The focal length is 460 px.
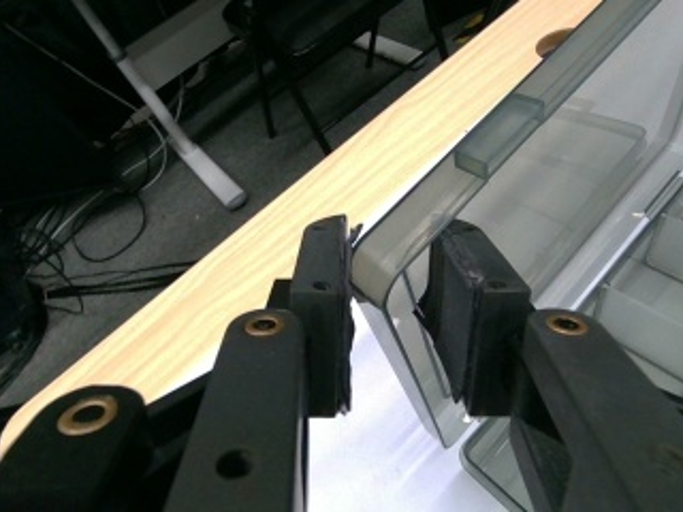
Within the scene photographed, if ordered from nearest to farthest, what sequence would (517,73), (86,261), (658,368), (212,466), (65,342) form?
(212,466) < (658,368) < (517,73) < (65,342) < (86,261)

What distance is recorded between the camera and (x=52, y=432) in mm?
57

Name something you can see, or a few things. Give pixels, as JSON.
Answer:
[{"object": "lid", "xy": [549, 161]}]

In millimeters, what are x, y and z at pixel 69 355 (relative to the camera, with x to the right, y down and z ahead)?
(-722, 264, 1246)

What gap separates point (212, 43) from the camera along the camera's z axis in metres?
1.443

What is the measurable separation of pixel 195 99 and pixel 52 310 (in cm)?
93.4

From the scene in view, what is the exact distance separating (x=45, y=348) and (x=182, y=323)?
1181 millimetres

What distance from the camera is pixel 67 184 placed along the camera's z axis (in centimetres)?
148.5

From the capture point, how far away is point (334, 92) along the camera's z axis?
1565 millimetres

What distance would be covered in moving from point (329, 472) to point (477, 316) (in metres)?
0.184

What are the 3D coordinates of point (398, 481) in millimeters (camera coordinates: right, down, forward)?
(27, 108, 221)

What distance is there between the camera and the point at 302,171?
4.520 ft

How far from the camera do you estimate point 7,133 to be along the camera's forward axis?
1.318 meters

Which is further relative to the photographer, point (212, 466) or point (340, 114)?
point (340, 114)

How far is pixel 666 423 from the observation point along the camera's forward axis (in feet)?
0.174

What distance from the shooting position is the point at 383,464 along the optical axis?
0.747ft

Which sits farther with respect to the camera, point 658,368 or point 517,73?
point 517,73

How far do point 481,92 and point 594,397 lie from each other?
384mm
